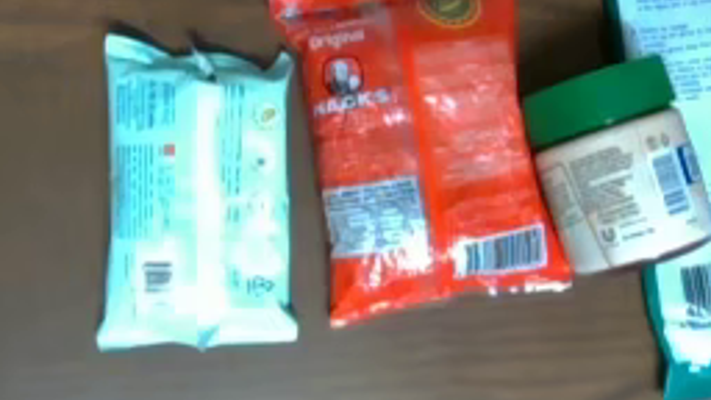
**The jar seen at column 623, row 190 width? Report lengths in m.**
0.061

